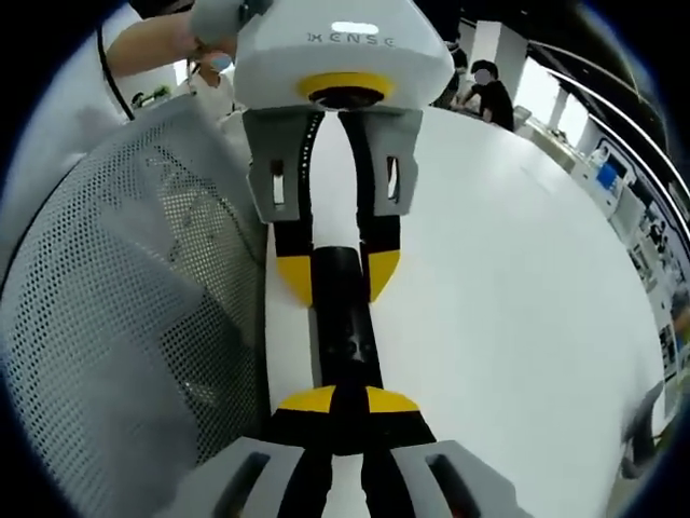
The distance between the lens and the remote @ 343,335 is 5 in.
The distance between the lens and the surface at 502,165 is 15 in.
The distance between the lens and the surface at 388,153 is 4 in.
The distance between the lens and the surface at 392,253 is 5 in.
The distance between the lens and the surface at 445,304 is 7 in.
